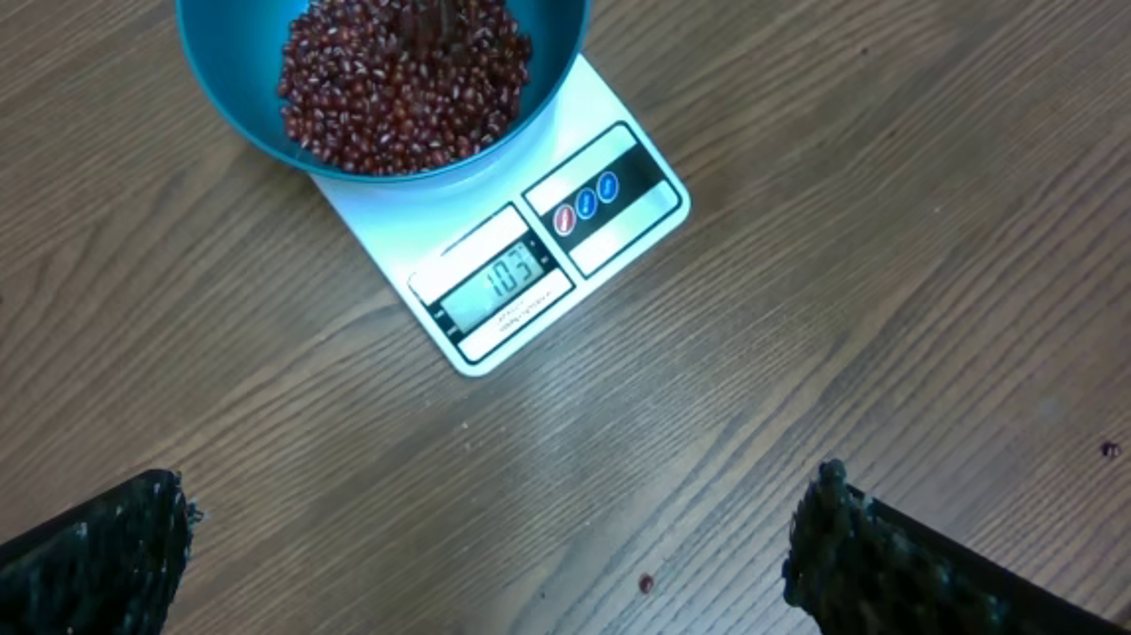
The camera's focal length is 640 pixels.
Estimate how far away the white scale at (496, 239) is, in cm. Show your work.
Real size ≈ 15.3 cm
Opposite edges: (392, 282), (627, 109)
Apparent size = √((627 - 392)² + (282 - 109)²) = 292 px
Distance from the camera = focal length · real size / apparent size = 640 · 15.3 / 292 = 33.5 cm
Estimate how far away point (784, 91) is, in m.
0.36
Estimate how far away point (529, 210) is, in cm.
33.2
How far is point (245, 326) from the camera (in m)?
0.34
